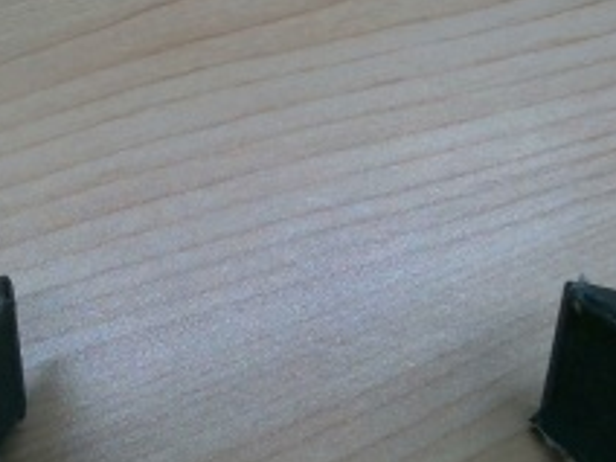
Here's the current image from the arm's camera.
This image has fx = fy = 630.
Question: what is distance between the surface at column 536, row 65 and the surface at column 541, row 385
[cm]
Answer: The distance from the surface at column 536, row 65 to the surface at column 541, row 385 is 7.3 centimetres.

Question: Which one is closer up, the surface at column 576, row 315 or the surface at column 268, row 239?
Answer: Comparing the surface at column 576, row 315 and the surface at column 268, row 239, the smaller distance from the camera belongs to the surface at column 576, row 315.

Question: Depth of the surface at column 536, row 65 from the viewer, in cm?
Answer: The surface at column 536, row 65 appears at a camera distance of 14.8 centimetres.

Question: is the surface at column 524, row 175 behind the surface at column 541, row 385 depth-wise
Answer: Yes

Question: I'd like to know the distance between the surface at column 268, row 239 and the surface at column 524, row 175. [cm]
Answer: A string stretched from the surface at column 268, row 239 to the surface at column 524, row 175 would measure 5.3 centimetres.

